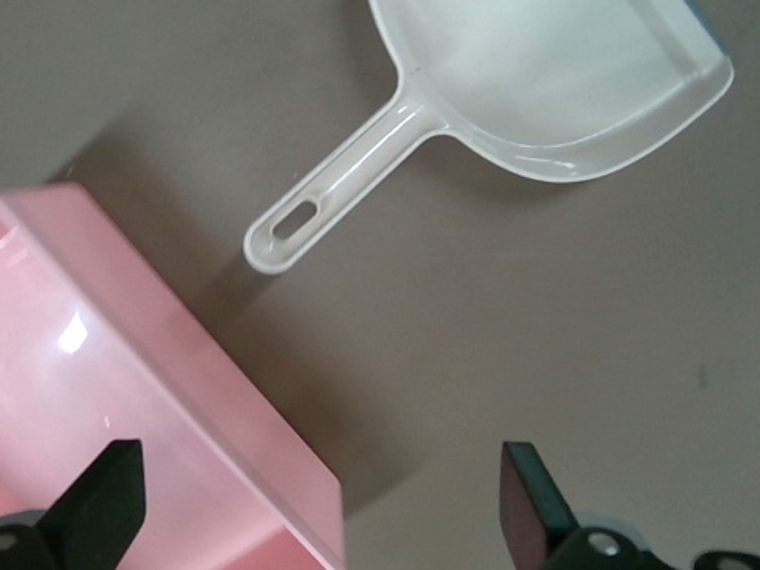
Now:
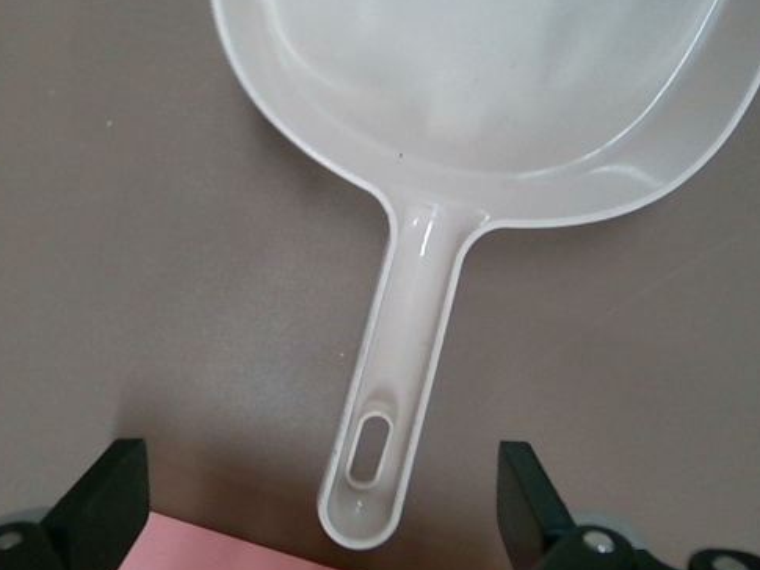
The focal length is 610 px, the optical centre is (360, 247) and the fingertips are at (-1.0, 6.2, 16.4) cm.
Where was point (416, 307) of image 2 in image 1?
[373, 157]
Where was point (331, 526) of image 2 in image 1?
[248, 246]
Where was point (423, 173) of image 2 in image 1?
[426, 87]
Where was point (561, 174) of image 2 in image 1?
[503, 144]
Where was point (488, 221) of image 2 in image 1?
[449, 129]
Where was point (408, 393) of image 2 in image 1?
[336, 203]
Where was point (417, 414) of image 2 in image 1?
[333, 219]
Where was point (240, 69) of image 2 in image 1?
out of view
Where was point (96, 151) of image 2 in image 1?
out of view
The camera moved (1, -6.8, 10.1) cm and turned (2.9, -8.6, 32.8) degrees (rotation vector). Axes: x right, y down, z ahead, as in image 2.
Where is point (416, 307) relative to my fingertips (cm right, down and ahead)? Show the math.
Same point in image 1: (373, 157)
Lens distortion: small
With the camera's turn undone = (373, 157) rotated by (-2.9, 8.6, -32.8) degrees = (418, 168)
Parallax in y = 168 - 307 = -139 px
Pixels from centre = 168 - 247 = -79 px
Depth = (focal length * move down - pixels from centre * move ahead) / parallax = (610 * (-6.8) - (-79) * 10.1) / (-139) = (-4148 - (-797.9)) / (-139) = -3350.1 / (-139) = 24.1 cm
Right of the camera = (x - centre x) * depth / focal length = (416 - 360) * 24.1 / 610 = 2.2 cm
Down from the camera = (y - centre y) * depth / focal length = (307 - 247) * 24.1 / 610 = 2.4 cm
From the fingertips = (right, down, depth) - fingertips = (2.2, 2.4, 24.1) - (-1.0, 6.2, 16.4) = (3.2, -3.8, 7.7) cm
If I closed now, would that point be between the fingertips? no
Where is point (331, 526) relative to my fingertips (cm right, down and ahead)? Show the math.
Same point in image 1: (248, 246)
Lens distortion: small
With the camera's turn undone = (248, 246) rotated by (-2.9, 8.6, -32.8) degrees = (361, 310)
Parallax in y = 310 - 526 = -216 px
Pixels from centre = 310 - 247 = 63 px
Depth = (focal length * move down - pixels from centre * move ahead) / parallax = (610 * (-6.8) - 63 * 10.1) / (-216) = (-4148 - 636.3) / (-216) = -4784.3 / (-216) = 22.1 cm
Right of the camera = (x - centre x) * depth / focal length = (331 - 360) * 22.1 / 610 = -1.1 cm
Down from the camera = (y - centre y) * depth / focal length = (526 - 247) * 22.1 / 610 = 10.1 cm
From the fingertips = (right, down, depth) - fingertips = (-1.1, 10.1, 22.1) - (-1.0, 6.2, 16.4) = (-0.1, 3.9, 5.7) cm
If I closed now, would that point be between the fingertips? no
